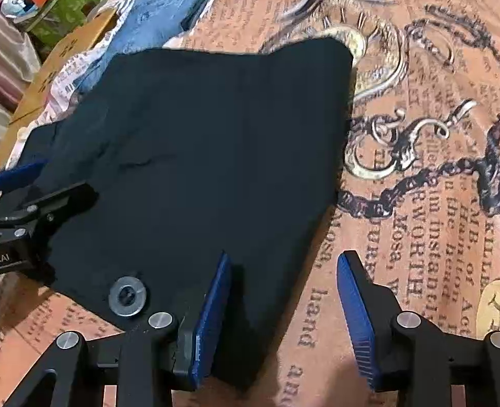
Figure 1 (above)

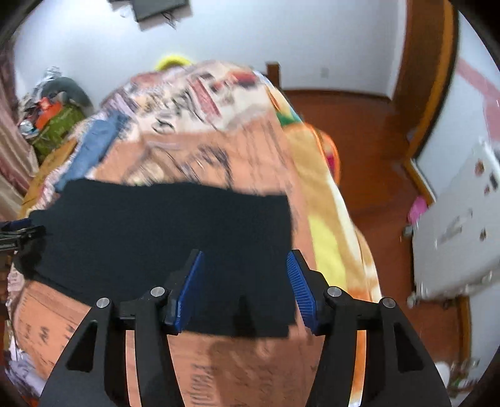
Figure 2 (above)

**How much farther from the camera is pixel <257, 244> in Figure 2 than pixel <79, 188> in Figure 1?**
53 mm.

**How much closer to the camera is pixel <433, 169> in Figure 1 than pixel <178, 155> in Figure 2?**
194 mm.

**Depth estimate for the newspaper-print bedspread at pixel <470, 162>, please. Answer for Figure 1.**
136 mm.

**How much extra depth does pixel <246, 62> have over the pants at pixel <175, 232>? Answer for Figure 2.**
1004 mm.

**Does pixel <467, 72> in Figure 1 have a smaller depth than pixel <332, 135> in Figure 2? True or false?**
True.

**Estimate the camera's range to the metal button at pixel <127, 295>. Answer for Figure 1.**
143 mm.

